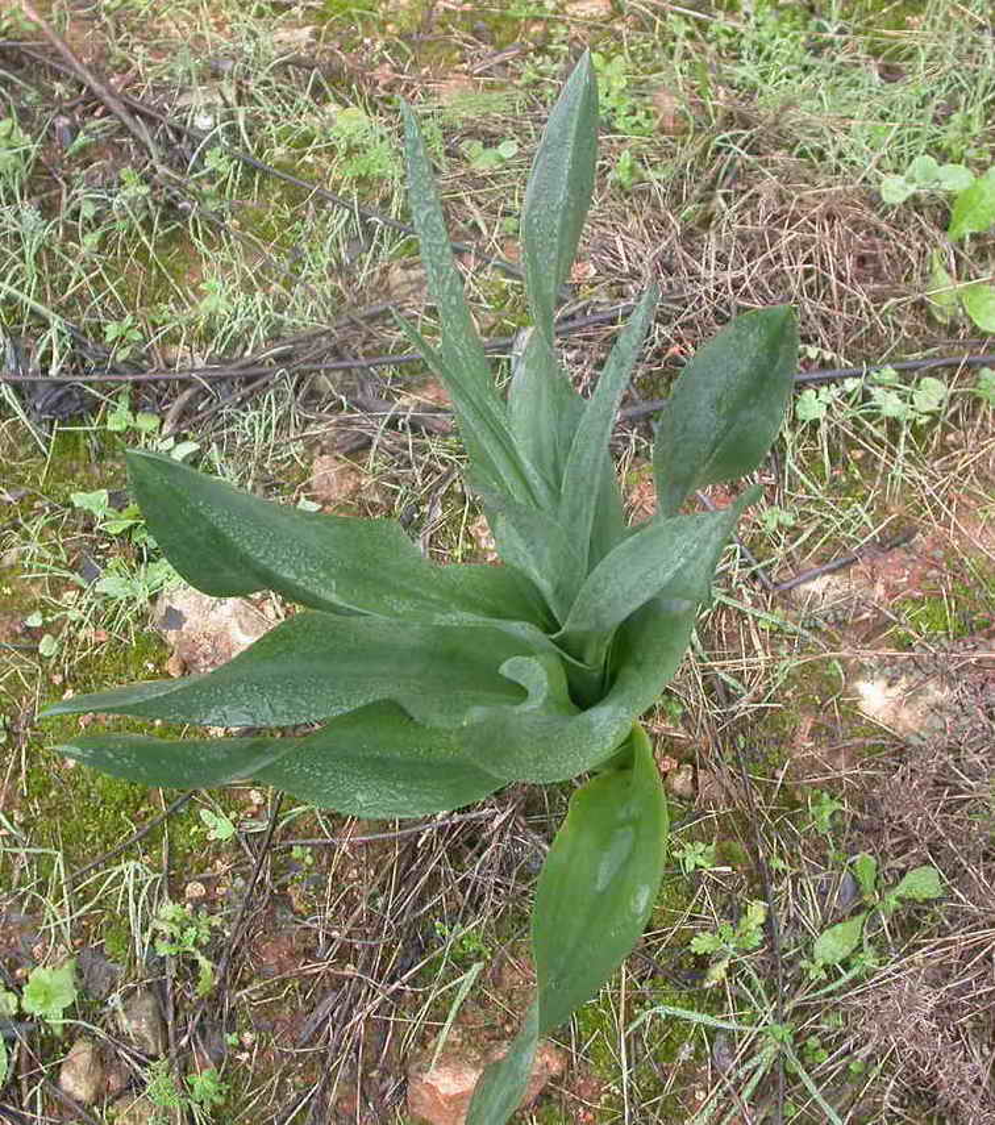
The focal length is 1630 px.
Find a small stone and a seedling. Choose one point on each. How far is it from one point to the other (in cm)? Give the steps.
Small stone: at (82, 1073), depth ≈ 70.5 cm
Seedling: at (186, 938), depth ≈ 71.6 cm
Difference across the image ≈ 7.0 cm
Depth difference = 71.6 - 70.5 = 1.1 cm
Straight-line distance = √(difference across the image² + depth difference²) = √(7.0² + 1.1²) = 7.1 cm
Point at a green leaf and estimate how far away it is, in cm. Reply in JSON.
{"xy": [329, 678], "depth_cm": 56.0}
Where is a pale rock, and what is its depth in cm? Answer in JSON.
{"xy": [205, 629], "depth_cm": 76.1}
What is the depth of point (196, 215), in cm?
85.3
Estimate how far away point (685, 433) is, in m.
0.629
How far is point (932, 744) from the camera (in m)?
0.715
